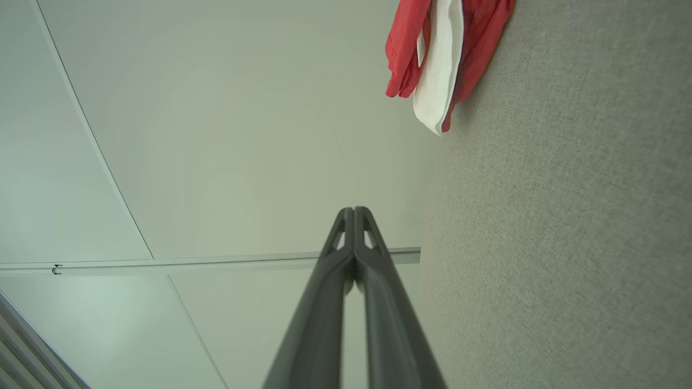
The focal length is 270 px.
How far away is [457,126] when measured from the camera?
0.910ft

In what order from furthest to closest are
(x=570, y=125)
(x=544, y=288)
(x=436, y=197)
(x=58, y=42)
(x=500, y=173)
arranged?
(x=58, y=42)
(x=436, y=197)
(x=500, y=173)
(x=544, y=288)
(x=570, y=125)

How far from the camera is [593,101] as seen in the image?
131 mm

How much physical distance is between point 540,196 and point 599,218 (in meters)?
0.04

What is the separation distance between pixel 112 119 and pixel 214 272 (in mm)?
549

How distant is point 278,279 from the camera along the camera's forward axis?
36.90 inches

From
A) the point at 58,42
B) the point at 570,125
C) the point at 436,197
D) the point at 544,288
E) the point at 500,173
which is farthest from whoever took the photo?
the point at 58,42

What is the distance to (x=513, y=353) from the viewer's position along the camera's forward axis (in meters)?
0.20

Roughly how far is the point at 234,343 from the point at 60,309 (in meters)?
0.65

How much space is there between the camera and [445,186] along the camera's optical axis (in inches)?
12.48

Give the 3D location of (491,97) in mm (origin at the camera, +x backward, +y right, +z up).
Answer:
(-215, 118, 78)

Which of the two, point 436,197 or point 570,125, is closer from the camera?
point 570,125

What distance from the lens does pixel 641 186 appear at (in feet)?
0.37

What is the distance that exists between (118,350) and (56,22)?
3.834 feet

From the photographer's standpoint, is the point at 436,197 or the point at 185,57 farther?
the point at 185,57

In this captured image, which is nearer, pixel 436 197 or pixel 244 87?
pixel 436 197

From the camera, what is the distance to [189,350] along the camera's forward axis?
3.486 feet

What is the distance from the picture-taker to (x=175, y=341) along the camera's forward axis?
104.1 cm

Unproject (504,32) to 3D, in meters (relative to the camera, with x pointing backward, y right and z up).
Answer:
(-0.196, 0.118, 0.121)

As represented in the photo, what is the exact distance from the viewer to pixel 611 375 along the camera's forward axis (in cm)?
13.1

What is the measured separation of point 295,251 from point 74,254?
764mm

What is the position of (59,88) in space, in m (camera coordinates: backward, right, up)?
(-0.637, -0.727, 0.266)

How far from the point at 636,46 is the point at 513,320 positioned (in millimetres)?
187
